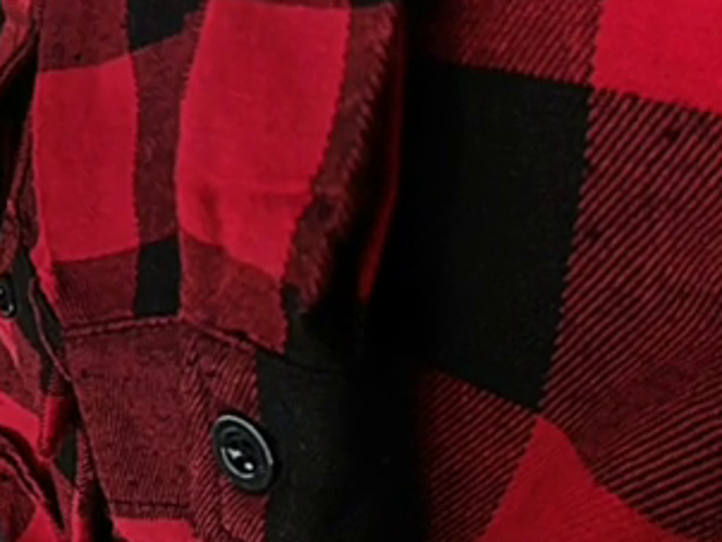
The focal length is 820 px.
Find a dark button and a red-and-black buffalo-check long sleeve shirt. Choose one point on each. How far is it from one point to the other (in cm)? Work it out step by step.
Dark button: at (245, 457), depth ≈ 11.3 cm
Red-and-black buffalo-check long sleeve shirt: at (457, 134), depth ≈ 9.5 cm
Gap in the image plane ≈ 5.3 cm
Depth gap = 11.3 − 9.5 = 1.8 cm
Distance = √(gap in the image plane² + depth gap²) = √(5.3² + 1.8²) = 5.6 cm
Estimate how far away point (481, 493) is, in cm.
9.8
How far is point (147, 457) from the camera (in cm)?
13.7
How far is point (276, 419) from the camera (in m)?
0.10
